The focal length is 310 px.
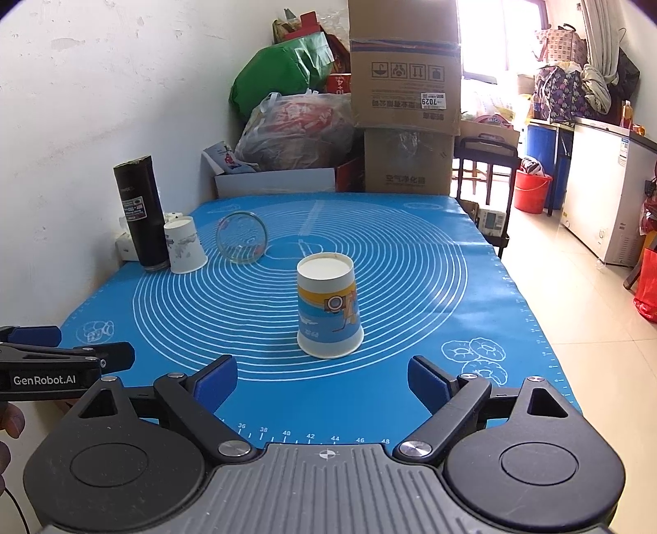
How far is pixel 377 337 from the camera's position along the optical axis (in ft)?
1.01

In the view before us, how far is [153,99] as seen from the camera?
51.2cm

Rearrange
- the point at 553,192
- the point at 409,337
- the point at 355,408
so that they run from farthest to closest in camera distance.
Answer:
the point at 553,192, the point at 409,337, the point at 355,408

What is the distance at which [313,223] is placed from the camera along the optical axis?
0.58 metres

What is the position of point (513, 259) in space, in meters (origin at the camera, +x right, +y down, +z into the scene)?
(0.919, -0.144, 1.331)

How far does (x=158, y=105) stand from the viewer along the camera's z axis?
0.53m

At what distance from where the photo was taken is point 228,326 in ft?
1.10

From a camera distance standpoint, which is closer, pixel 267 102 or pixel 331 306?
pixel 331 306

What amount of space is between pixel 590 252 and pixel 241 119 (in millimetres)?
2006

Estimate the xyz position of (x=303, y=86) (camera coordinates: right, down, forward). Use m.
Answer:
(-0.075, -0.600, 0.769)

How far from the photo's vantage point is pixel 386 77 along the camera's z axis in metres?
0.56

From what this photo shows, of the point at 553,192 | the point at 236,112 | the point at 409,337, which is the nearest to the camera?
the point at 409,337

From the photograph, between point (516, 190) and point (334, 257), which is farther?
point (516, 190)

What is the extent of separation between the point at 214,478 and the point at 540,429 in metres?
0.07

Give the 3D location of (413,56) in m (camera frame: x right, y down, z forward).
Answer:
(0.186, -0.508, 0.513)

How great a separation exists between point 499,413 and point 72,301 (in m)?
0.57

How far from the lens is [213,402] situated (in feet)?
0.36

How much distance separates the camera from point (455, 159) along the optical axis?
733 mm

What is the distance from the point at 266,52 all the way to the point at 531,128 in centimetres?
211.7

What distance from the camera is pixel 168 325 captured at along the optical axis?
341 millimetres

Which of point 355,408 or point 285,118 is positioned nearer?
point 355,408

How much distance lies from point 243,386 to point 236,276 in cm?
20.7

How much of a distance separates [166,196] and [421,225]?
1.879 feet
